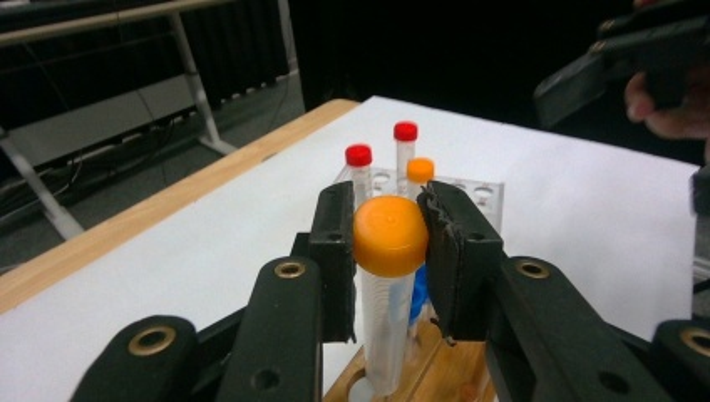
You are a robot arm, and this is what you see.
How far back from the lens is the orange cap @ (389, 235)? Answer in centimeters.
8.6 centimeters

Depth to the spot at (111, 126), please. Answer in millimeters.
1542 millimeters

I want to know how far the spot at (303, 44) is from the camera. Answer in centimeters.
148.4 centimeters

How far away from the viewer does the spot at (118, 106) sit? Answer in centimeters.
152.4 centimeters

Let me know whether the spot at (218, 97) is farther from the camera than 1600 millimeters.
yes

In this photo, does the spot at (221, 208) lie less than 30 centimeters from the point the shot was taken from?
no

